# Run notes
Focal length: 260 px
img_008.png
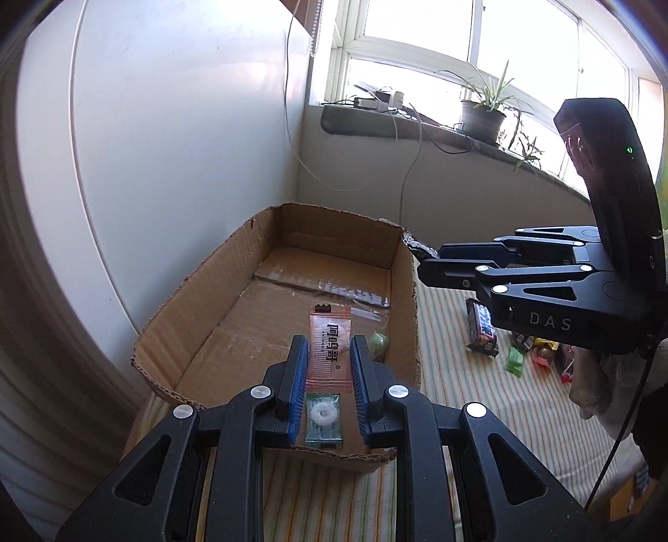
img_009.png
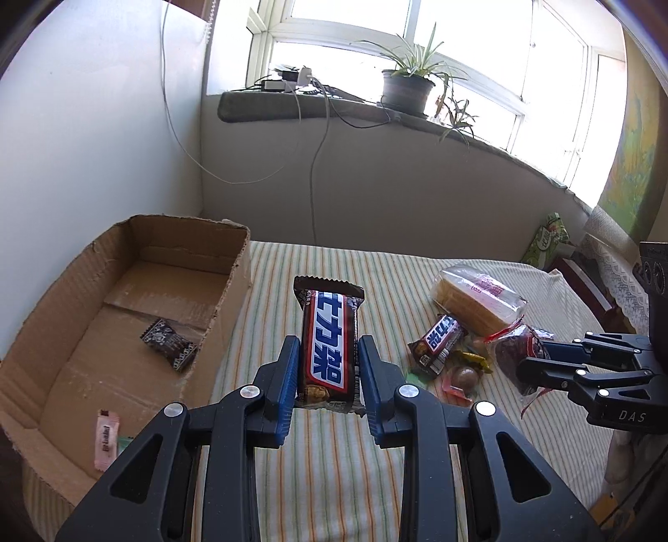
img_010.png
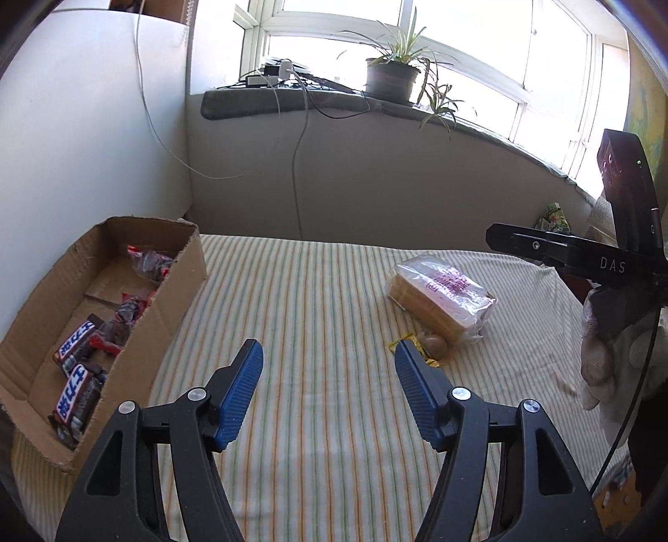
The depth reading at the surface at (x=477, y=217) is 71.2 cm.
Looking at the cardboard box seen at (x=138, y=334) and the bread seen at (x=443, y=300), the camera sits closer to the cardboard box.
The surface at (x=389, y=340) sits 24.2 cm from the camera.
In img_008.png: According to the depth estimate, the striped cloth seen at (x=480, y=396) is 18.8 cm from the camera.
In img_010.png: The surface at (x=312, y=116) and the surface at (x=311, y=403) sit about 57.5 cm from each other.
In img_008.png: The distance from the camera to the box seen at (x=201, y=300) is 19.5 cm.
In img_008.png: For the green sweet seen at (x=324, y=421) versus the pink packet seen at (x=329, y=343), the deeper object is the green sweet.
